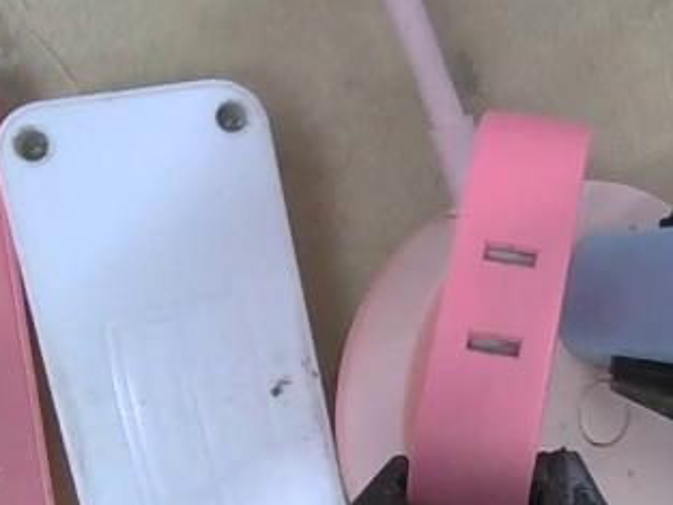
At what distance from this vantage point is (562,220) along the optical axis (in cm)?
12.5

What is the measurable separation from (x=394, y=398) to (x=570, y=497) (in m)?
0.071

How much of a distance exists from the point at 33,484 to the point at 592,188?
0.133 metres

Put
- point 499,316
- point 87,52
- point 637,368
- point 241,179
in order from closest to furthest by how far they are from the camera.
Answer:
1. point 499,316
2. point 637,368
3. point 241,179
4. point 87,52

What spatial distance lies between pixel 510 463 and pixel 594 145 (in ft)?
0.434

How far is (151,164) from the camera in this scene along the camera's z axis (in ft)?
0.620

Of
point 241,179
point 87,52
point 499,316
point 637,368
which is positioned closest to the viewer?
point 499,316

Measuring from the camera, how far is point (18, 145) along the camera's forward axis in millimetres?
189

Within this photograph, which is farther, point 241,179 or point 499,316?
point 241,179

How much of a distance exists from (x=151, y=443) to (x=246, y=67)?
0.086m

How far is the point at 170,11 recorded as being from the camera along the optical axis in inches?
8.61

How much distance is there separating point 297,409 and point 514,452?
0.082 m

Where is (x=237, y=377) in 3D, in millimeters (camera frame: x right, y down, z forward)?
(-19, 25, 192)

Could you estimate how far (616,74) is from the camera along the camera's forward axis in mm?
230

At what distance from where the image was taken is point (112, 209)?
0.188 m

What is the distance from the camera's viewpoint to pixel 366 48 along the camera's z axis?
223 mm

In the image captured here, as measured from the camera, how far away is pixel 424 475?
120mm

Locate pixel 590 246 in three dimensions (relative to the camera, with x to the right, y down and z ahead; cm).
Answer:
(5.4, -0.2, 19.1)

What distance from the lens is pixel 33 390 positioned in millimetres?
195

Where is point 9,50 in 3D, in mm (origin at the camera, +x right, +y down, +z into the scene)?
(-66, -42, 216)

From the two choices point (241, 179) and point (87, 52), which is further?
point (87, 52)

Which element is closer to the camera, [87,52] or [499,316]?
[499,316]

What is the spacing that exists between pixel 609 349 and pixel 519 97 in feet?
0.256
